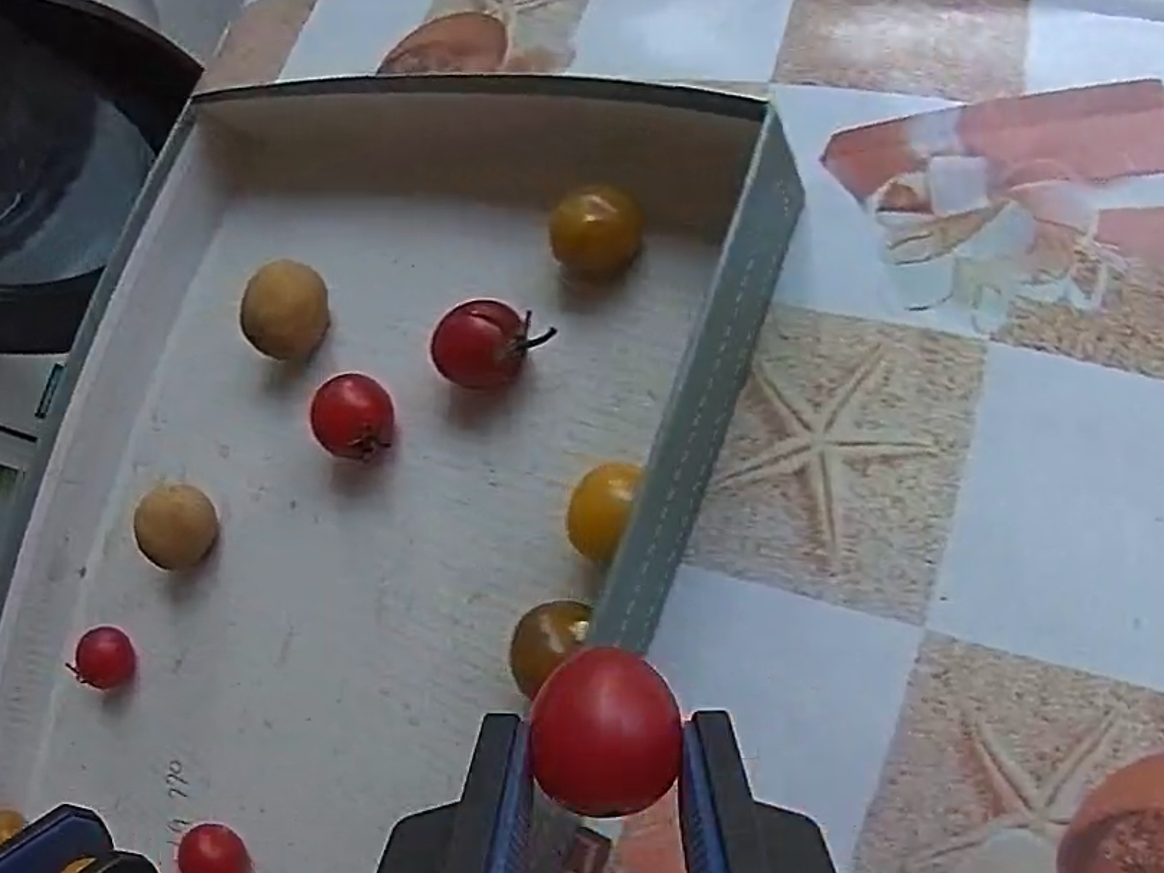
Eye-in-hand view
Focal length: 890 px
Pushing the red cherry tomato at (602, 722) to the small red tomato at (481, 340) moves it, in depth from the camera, farther
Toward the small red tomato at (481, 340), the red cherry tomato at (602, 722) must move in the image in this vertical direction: up.
